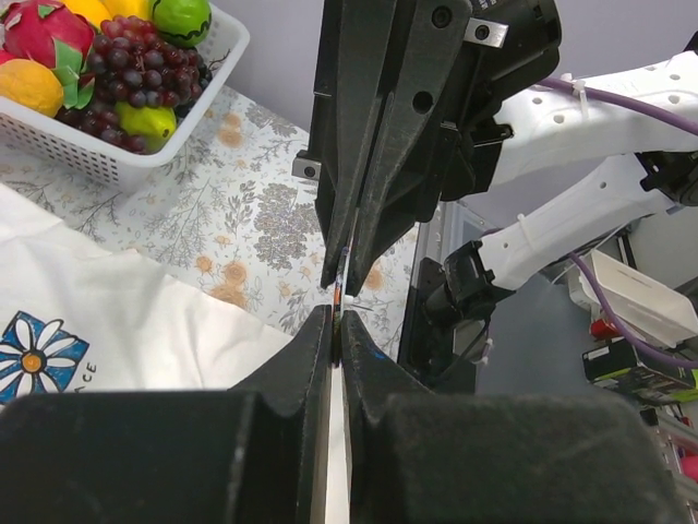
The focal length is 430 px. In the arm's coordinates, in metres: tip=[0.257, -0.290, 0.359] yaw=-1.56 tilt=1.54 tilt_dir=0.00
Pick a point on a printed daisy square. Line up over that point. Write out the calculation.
Printed daisy square: at (41, 355)
Going straight down, the gripper lands at: (180, 485)
Gap right in the picture ≈ -0.146 m
Gap up in the picture ≈ 0.094 m
Picture right, in the arm's axes = (cos(yaw), sin(yaw)) = (cos(-1.56), sin(-1.56)) = (0.011, -1.000)
Picture up, in the arm's axes = (-sin(yaw), cos(yaw)) = (1.000, 0.011)
Move = gap right × picture right + gap up × picture up = -0.146 × (0.011, -1.000) + 0.094 × (1.000, 0.011) = (0.092, 0.147) m
Target = tip + move = (0.257, -0.290) + (0.092, 0.147) = (0.349, -0.143) m
Distance to move = √(0.092² + 0.147²) = 0.173 m
Lined up already (within 0.02 m)? 0.173 ≥ 0.02, so no
